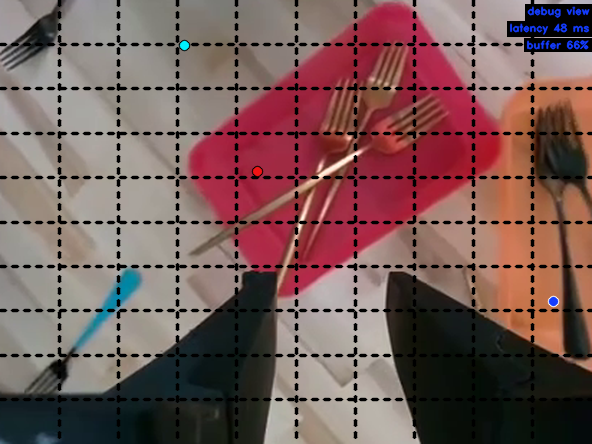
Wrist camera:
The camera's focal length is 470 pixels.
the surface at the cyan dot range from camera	39.2 centimetres
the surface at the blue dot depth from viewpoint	34.4 centimetres
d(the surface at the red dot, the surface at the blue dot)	24.8 centimetres
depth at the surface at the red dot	38.7 centimetres
